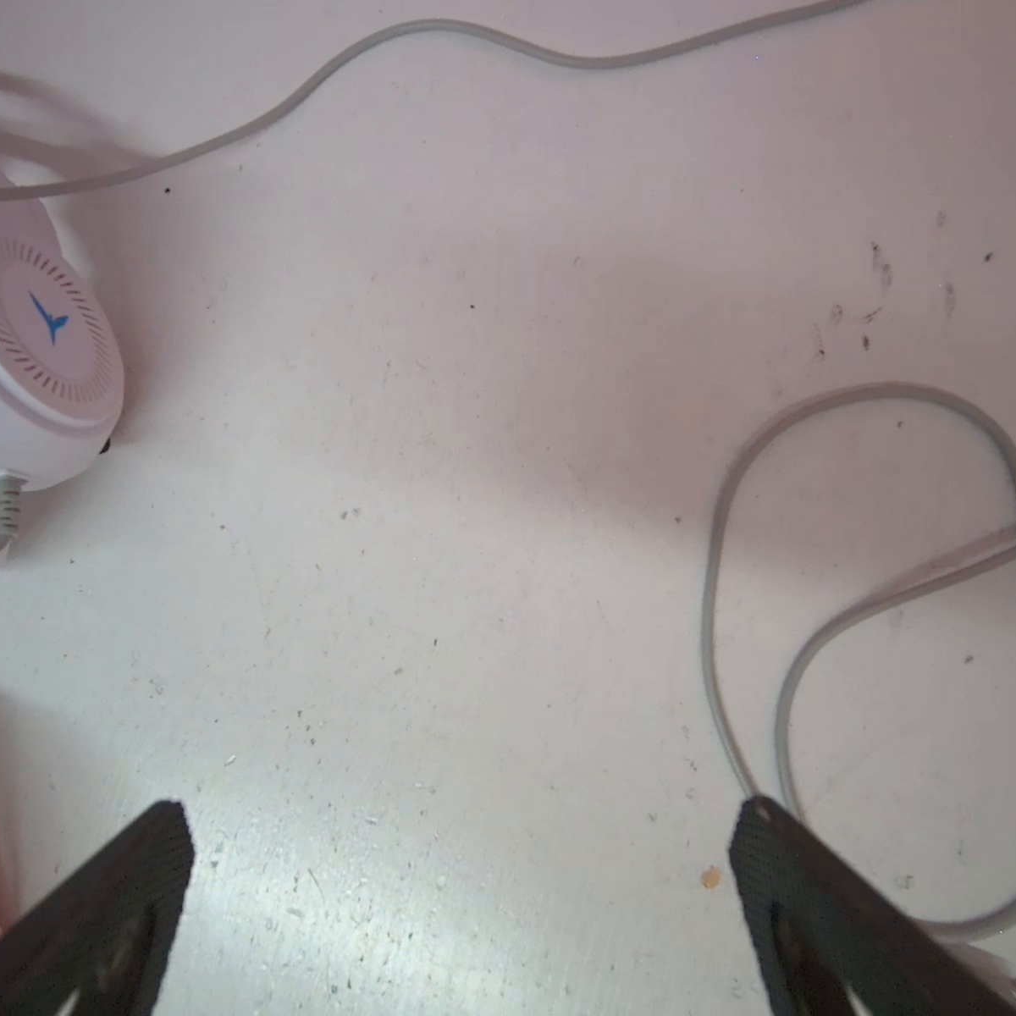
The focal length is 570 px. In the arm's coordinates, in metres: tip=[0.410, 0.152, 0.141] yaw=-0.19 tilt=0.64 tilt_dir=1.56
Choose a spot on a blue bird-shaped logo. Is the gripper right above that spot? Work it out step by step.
Blue bird-shaped logo: pixel (48, 318)
Spot straight below the gripper: (498, 703)
Gap right in the picture ~ -0.160 m
Gap up in the picture ~ 0.132 m
Picture right, in the arm's axes = (cos(yaw), sin(yaw)) = (cos(-0.19), sin(-0.19)) = (0.982, -0.189)
Picture up, in the arm's axes = (-sin(yaw), cos(yaw)) = (0.189, 0.982)
Move = gap right * picture right + gap up * picture up = -0.160 * (0.982, -0.189) + 0.132 * (0.189, 0.982) = (-0.132, 0.160) m
Target = tip + move = (0.410, 0.152) + (-0.132, 0.160) = (0.278, 0.312) m
Distance to move = sqrt((-0.132)**2 + 0.160**2) = 0.207 m
Lined up (within 0.02 m)? 0.207 >= 0.02, so no
